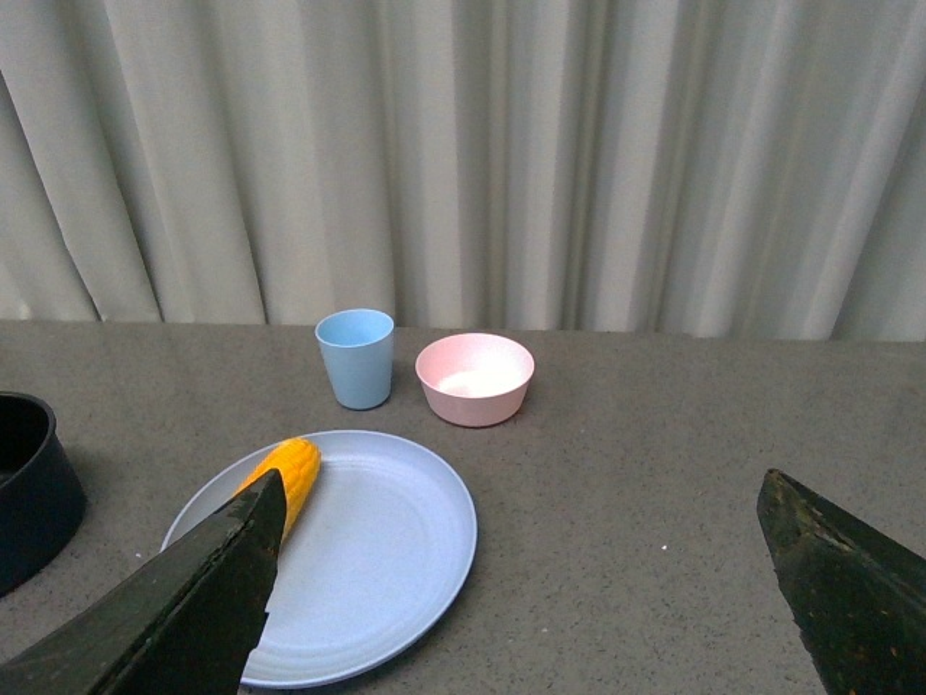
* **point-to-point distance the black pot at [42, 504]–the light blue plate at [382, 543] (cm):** 25.0
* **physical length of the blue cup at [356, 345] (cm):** 10.5
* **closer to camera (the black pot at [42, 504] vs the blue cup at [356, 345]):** black pot
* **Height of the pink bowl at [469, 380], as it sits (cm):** 4.3
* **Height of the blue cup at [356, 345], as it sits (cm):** 8.2
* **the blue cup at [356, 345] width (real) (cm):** 6.5
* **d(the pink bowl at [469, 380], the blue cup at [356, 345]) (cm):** 14.2
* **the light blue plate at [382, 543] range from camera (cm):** 43.3
